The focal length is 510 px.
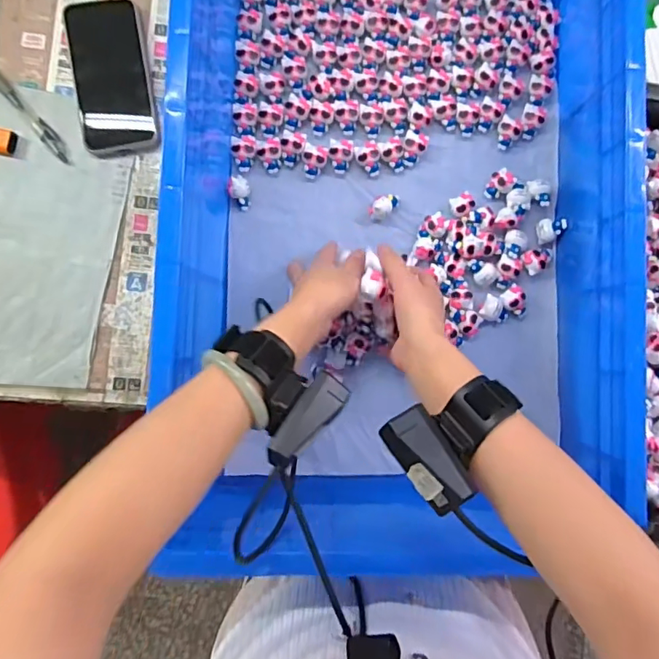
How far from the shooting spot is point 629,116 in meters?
0.40

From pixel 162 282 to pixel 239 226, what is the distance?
6.42 inches

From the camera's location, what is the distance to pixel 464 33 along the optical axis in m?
0.53

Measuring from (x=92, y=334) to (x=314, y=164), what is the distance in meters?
0.29

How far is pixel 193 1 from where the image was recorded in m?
0.42

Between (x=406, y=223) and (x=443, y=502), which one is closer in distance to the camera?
(x=443, y=502)

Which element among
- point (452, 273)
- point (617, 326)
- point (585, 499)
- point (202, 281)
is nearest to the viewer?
point (585, 499)

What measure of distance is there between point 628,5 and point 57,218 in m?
0.59

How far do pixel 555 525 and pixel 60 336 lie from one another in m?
0.50

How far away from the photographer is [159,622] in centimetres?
138.6

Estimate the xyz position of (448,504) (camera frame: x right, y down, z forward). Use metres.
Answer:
(0.080, 0.113, 0.335)

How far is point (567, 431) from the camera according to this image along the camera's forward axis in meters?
0.51

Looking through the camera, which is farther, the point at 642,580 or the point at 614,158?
the point at 614,158

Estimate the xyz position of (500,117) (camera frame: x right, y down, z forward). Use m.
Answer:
(0.190, -0.233, 0.531)

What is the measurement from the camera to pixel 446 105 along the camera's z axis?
1.739 ft

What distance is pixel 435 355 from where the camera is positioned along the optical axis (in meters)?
0.38

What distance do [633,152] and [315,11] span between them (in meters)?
0.36

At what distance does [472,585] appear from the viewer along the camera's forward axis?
53.6 centimetres

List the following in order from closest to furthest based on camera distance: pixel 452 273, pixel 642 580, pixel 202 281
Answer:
pixel 642 580, pixel 202 281, pixel 452 273

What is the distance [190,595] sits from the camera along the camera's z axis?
4.553 feet

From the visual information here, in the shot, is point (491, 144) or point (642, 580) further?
point (491, 144)

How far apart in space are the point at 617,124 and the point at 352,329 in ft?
1.01

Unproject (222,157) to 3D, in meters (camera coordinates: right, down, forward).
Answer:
(-0.108, -0.181, 0.541)
